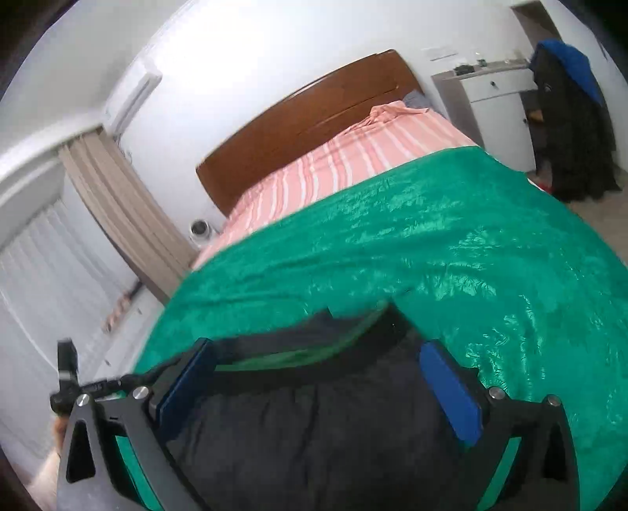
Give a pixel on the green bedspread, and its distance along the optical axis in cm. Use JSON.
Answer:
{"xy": [432, 244], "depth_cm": 42.1}

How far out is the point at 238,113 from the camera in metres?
1.49

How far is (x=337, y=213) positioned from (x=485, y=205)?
473 millimetres

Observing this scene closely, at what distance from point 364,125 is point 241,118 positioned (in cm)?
91.8

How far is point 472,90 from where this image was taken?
0.91 meters

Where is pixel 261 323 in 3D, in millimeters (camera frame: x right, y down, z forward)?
(-126, 134, 542)

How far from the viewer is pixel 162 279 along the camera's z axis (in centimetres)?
205.3

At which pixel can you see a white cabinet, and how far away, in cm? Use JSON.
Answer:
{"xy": [495, 106], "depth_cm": 91.5}

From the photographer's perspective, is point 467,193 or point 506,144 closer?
point 467,193

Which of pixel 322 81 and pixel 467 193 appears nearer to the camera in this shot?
pixel 467 193

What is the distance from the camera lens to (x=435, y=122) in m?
0.96

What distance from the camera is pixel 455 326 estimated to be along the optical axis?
0.29 meters

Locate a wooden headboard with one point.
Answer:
[306,118]

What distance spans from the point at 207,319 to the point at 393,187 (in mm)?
716

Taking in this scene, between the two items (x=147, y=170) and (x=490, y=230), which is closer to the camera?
(x=490, y=230)

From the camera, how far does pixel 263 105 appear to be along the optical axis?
1.43 metres

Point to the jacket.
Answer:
(314,425)

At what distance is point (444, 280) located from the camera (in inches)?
13.97

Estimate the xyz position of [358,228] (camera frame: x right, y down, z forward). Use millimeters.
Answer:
(112, -99, 632)

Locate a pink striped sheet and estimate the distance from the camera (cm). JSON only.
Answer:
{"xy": [353, 157], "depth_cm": 112.5}

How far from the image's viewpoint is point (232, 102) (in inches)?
56.11

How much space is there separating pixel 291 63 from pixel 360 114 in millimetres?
607
